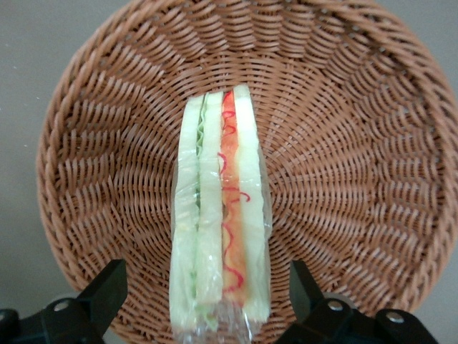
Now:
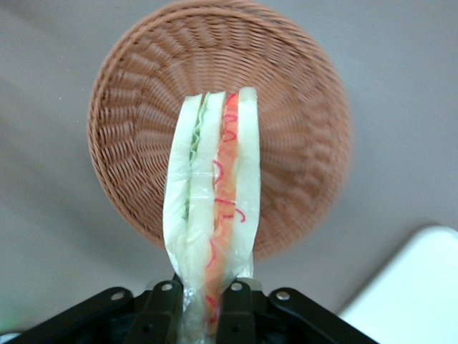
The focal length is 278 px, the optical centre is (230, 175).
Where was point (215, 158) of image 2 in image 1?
moved
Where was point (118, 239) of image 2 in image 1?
hidden
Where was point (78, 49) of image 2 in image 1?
[34, 38]
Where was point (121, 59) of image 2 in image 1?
[105, 54]
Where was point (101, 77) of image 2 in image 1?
[68, 80]
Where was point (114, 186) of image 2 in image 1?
[77, 256]
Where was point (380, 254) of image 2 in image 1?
out of view
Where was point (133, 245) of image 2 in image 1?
hidden
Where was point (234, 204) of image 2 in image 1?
moved
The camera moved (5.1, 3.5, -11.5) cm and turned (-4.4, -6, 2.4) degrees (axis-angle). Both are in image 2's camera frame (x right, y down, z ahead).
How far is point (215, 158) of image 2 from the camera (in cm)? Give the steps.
Same point in image 1: it moved, so can't triangulate
Depth ≈ 14.0 cm
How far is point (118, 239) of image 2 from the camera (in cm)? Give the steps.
Same point in image 1: hidden, so can't triangulate
Depth ≈ 42.2 cm
